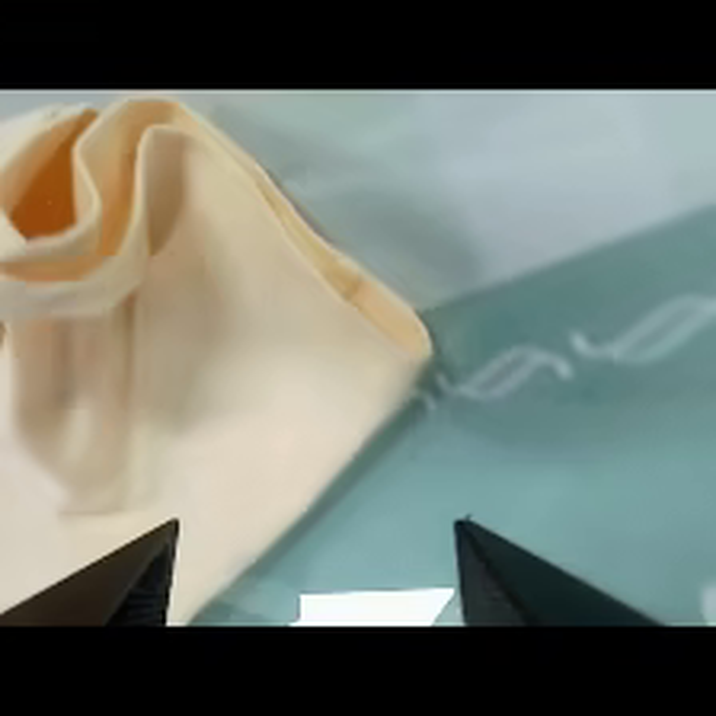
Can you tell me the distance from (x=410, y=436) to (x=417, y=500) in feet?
0.070

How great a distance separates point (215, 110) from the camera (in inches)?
7.85

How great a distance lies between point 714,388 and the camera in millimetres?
156

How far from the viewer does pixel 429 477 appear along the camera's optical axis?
211mm

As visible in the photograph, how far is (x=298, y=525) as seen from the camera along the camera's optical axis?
254 mm

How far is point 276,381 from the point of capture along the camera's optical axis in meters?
0.228

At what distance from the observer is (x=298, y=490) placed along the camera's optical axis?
0.794 ft

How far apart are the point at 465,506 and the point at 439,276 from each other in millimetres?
68

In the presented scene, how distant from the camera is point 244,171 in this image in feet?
0.653

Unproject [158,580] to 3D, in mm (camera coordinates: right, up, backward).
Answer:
(-36, -44, -175)

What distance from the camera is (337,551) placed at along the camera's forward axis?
24.6 centimetres

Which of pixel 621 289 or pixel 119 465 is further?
pixel 119 465

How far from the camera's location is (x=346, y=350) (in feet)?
0.677

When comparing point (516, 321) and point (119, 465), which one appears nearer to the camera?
point (516, 321)

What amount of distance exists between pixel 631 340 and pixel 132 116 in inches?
5.72

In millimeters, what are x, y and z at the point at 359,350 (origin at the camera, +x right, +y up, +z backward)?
(14, 13, -204)

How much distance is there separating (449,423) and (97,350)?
4.88 inches

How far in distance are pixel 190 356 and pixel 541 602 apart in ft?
0.472

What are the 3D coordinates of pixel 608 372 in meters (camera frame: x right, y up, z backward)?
(0.068, 0.006, -0.168)

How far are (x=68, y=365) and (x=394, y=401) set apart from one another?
11.8cm

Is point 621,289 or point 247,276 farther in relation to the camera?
point 247,276
